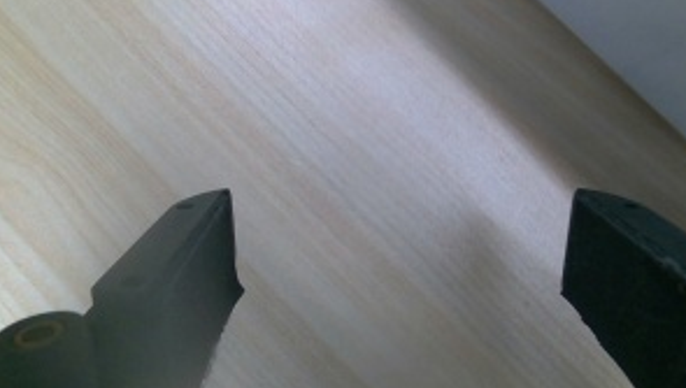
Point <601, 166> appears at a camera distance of 13.6 cm.
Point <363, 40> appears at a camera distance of 14.2 cm.
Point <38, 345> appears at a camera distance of 6.3 cm.
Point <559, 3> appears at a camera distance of 13.1 cm.
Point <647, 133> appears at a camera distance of 13.5 cm.
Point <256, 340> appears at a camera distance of 13.8 cm.
